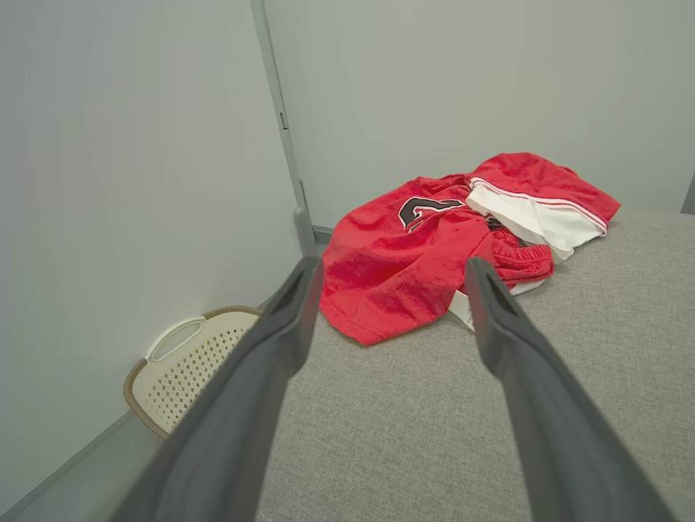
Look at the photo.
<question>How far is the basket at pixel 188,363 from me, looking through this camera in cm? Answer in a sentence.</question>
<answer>From the lens, the basket at pixel 188,363 is about 68.5 centimeters away.</answer>
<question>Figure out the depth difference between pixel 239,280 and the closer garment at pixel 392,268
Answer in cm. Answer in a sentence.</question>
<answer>Pixel 239,280 sits deeper in the scene than the garment at pixel 392,268, by 42.8 centimeters.</answer>
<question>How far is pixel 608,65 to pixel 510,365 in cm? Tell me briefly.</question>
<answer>The distance from pixel 608,65 to pixel 510,365 is 75.9 centimeters.</answer>
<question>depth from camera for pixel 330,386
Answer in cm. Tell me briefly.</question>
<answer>The z-distance from the camera to pixel 330,386 is 28.0 centimeters.</answer>
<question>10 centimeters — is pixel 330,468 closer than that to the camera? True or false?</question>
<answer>false</answer>
